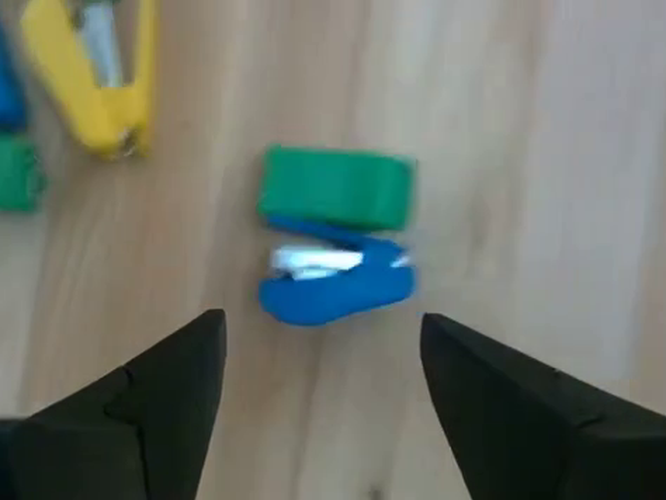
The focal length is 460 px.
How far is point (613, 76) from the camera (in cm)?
14.0
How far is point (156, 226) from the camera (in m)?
0.125
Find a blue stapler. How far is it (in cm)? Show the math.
Position in the image: (335, 283)
Opposite edges: (333, 319), (343, 230)
Size in the image = √((343 − 333)² + (319 − 230)²) = 90 px
True size ≈ 2.2 cm
Depth = focal length × true size ÷ size in the image = 460 × 2.2 ÷ 90 = 11.2 cm
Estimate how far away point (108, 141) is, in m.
0.107
